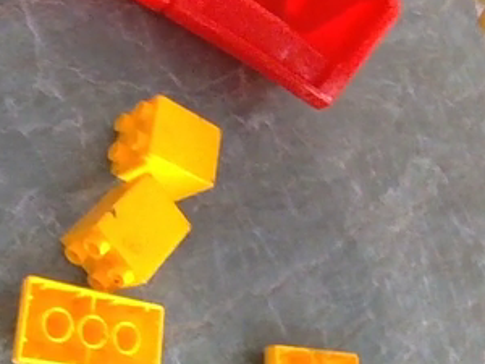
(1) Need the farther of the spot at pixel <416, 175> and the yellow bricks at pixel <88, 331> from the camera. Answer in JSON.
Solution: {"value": "spot at pixel <416, 175>"}
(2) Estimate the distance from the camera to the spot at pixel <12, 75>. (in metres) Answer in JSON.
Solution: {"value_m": 0.275}
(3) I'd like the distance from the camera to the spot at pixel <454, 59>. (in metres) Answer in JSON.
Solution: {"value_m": 0.601}
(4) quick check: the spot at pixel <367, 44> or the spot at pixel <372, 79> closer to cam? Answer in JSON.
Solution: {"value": "spot at pixel <367, 44>"}
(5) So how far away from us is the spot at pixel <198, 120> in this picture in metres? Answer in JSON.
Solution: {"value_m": 0.303}
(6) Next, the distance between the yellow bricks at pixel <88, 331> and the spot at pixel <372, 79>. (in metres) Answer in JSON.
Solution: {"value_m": 0.321}
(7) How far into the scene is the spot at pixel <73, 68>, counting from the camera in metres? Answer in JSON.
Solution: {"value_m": 0.299}
